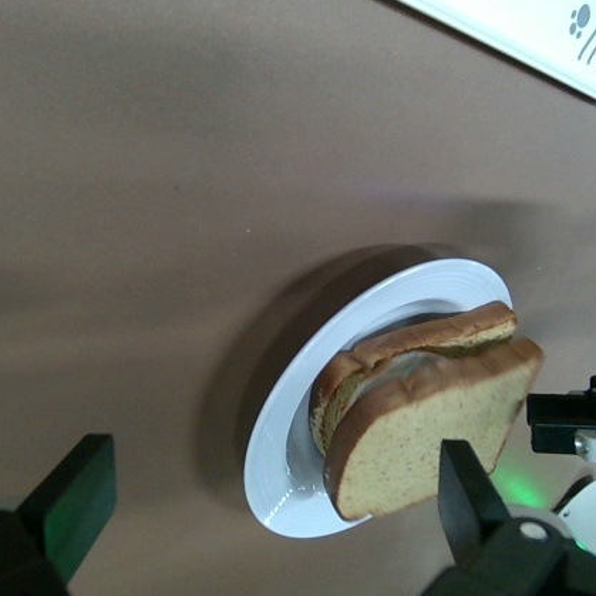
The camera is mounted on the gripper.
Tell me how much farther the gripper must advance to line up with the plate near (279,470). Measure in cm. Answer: Still 16.3 centimeters.
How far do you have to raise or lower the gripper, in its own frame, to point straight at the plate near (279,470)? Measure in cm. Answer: You'd move 7.9 centimeters down.
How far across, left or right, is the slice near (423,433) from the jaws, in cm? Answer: That's 7.4 centimeters right.
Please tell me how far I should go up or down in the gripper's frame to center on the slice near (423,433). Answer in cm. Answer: It's 5.1 centimeters down in the gripper's frame.
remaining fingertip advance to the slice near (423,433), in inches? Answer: 6.0 inches in the pointing direction.
